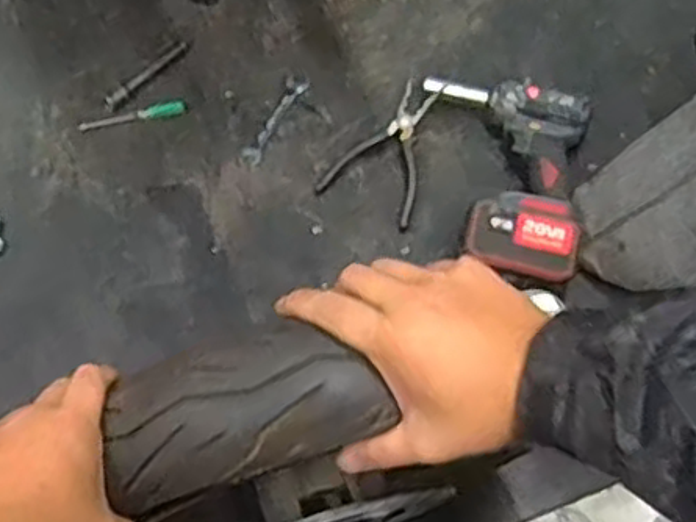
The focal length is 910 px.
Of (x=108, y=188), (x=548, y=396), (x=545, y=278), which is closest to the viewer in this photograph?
(x=548, y=396)

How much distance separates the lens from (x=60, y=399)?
1.715 ft

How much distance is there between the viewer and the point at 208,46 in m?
1.114

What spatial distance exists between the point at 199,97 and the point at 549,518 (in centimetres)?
60.9

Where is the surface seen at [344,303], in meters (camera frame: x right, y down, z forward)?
(-0.002, 0.024, 0.505)

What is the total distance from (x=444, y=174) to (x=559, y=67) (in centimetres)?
22.3

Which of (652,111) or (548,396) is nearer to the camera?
(548,396)

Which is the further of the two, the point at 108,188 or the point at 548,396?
the point at 108,188

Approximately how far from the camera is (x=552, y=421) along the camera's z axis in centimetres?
45.3

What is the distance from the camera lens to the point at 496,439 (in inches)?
18.61

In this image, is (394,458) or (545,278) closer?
(394,458)

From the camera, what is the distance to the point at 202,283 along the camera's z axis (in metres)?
0.960

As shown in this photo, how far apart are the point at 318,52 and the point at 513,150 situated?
0.278 meters

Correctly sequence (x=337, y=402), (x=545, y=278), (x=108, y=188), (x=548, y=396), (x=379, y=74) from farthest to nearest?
(x=379, y=74)
(x=108, y=188)
(x=545, y=278)
(x=337, y=402)
(x=548, y=396)

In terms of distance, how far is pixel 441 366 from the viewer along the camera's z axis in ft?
1.555

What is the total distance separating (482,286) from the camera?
50.5cm

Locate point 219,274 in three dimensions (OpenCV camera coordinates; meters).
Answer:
(-0.136, 0.014, 0.965)

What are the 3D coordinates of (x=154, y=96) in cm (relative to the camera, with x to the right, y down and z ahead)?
(-23.0, -19.6, 106.9)

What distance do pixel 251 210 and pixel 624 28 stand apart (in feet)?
1.795

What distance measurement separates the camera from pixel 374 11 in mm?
1148

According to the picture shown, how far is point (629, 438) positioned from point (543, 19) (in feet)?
2.726

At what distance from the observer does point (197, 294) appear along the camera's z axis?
3.135 feet

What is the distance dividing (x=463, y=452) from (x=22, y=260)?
25.26 inches
